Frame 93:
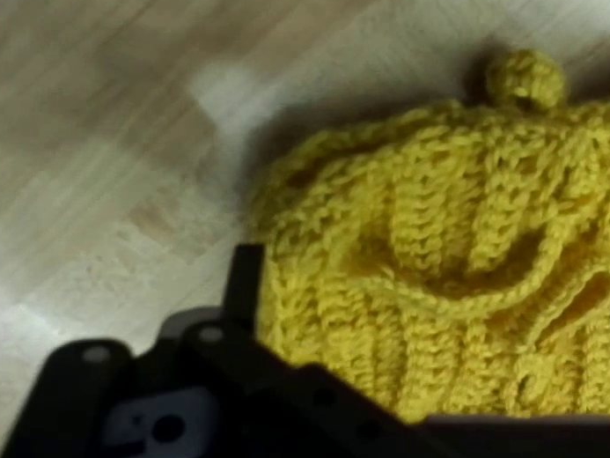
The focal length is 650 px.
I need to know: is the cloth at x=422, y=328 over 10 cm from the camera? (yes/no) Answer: yes
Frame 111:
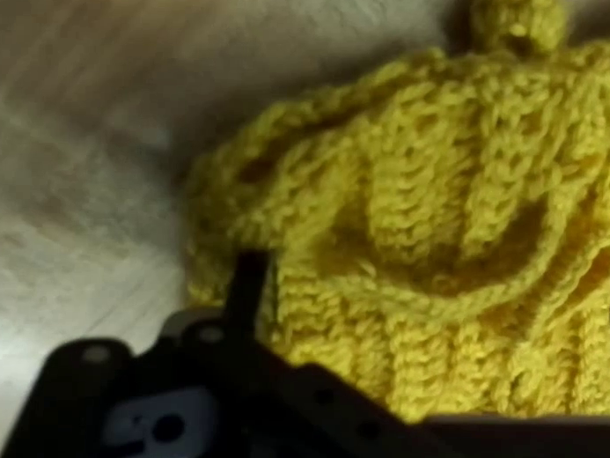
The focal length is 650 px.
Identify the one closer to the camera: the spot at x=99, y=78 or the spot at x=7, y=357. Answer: spot at x=99, y=78
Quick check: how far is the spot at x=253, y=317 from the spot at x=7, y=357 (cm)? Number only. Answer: 6.5
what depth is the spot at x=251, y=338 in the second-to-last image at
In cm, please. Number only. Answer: 11.7
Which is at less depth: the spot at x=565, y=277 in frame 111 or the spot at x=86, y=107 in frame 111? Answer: spot at x=86, y=107 in frame 111
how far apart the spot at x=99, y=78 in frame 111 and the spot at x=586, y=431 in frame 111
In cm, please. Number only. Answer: 10.5
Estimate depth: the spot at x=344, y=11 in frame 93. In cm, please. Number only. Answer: 16.6
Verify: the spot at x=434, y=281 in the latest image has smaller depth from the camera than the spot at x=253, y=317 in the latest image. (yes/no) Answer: no
